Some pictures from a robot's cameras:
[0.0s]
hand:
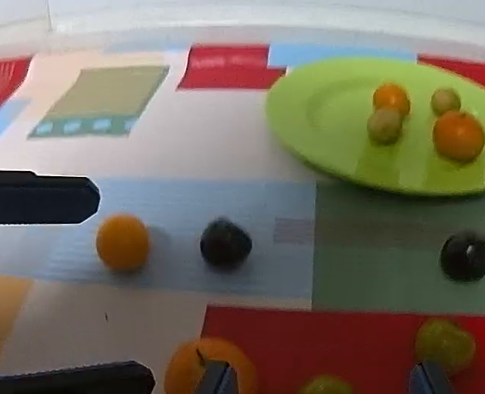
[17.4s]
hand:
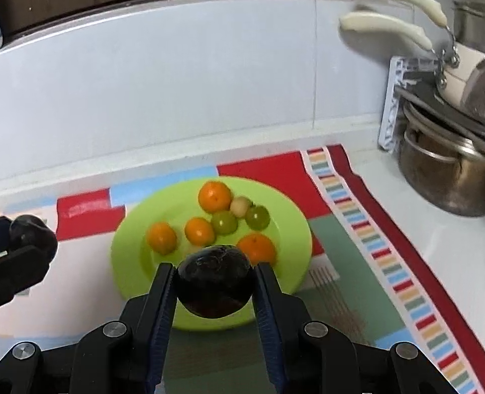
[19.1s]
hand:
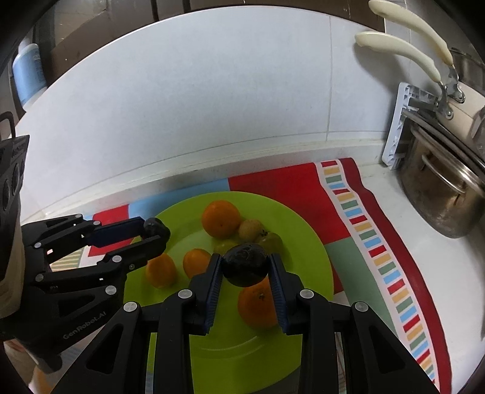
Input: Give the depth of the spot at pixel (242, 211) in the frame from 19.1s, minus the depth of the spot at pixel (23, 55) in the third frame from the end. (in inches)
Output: -12.3 inches.
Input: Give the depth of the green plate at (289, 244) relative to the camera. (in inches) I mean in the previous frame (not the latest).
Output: 12.7 inches.
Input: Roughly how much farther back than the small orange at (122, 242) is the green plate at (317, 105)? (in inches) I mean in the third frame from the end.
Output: 5.6 inches.
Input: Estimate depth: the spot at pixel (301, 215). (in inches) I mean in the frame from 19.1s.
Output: 8.5 inches.
